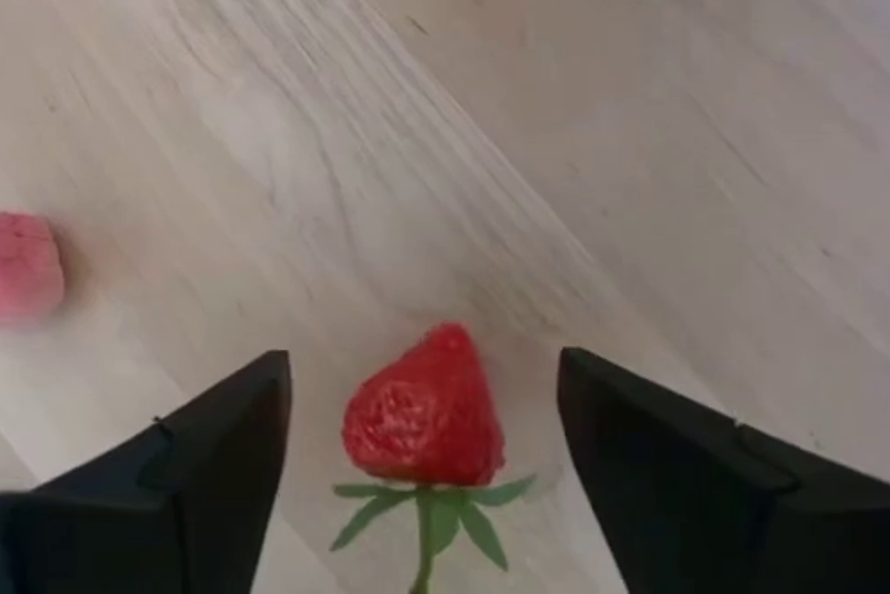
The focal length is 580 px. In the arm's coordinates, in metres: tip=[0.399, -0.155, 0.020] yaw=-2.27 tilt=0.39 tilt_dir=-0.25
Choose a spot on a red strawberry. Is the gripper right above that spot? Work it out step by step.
Red strawberry: pixel (422, 419)
Going straight down, the gripper lands at: (423, 373)
Error right in the picture ≈ 0.001 m
Error up in the picture ≈ -0.007 m
Picture right, in the arm's axes = (cos(yaw), sin(yaw)) = (cos(-2.27), sin(-2.27)) = (-0.644, -0.765)
Picture up, in the arm's axes = (-sin(yaw), cos(yaw)) = (0.765, -0.644)
Move = error right × picture right + error up × picture up = 0.001 × (-0.644, -0.765) + (-0.007) × (0.765, -0.644) = (-0.006, 0.004) m
Goal = tip + move = (0.399, -0.155) + (-0.006, 0.004) = (0.393, -0.151) m
Length of the move = √((-0.006)² + 0.004²) = 0.007 m
Lined up (within 0.02 m)? 0.007 < 0.02, so yes
